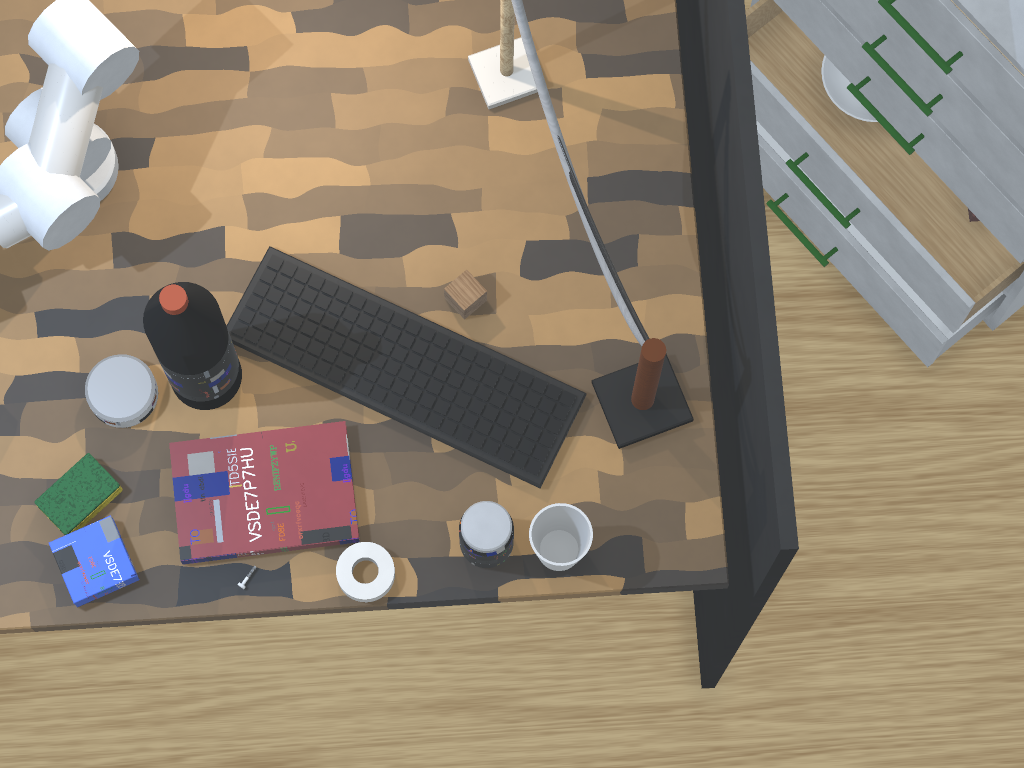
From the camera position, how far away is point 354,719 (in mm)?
3575

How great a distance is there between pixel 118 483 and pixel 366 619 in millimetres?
861

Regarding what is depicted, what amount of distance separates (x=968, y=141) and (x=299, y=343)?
1.041 meters

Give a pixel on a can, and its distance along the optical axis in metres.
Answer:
[121, 391], 2.851 metres

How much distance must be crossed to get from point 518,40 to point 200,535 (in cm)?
74.7

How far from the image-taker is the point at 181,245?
293.9 cm

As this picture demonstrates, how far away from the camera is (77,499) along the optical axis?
2.821 m

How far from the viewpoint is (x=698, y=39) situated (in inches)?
122.03

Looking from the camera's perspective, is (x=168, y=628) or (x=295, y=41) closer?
(x=295, y=41)

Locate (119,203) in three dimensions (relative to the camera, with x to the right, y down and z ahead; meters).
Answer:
(-0.490, -0.225, 2.953)

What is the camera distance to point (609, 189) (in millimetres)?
2963

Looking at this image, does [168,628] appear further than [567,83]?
Yes

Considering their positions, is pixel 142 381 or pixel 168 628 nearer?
pixel 142 381

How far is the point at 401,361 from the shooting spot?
9.457 ft

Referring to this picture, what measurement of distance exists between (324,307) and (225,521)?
29.2 cm

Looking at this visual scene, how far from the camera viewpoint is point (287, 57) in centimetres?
300.8

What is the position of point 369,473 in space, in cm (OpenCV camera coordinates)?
(-17.2, 10.8, 286.2)

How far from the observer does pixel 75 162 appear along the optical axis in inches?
107.11
